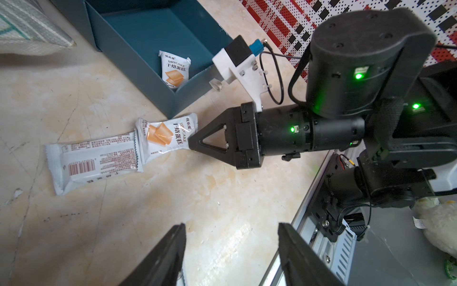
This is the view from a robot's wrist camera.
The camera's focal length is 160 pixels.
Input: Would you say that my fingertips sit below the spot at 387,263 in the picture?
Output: no
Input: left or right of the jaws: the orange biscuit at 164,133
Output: left
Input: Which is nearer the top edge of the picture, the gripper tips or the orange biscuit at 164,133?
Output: the orange biscuit at 164,133
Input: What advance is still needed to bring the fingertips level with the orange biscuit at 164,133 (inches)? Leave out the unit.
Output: 5.6
